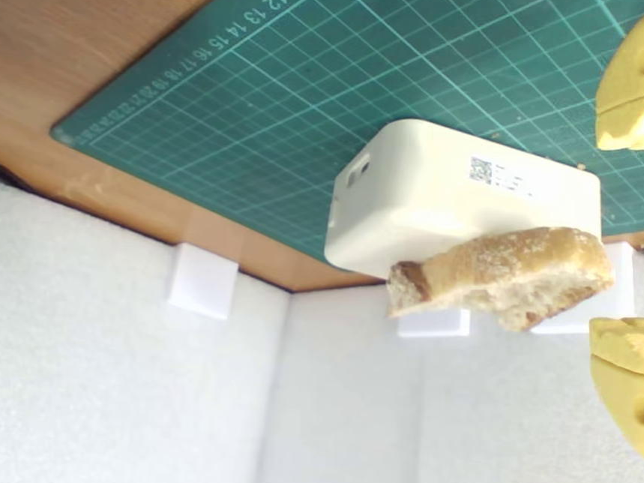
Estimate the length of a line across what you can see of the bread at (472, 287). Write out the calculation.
Actual span ≈ 13.1 cm
Edges: (390, 299), (611, 267)
Span in pixels = √((611 − 390)² + (299 − 267)²) = 223 px
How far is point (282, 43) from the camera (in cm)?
27.5
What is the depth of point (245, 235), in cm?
56.0
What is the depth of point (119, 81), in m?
0.33
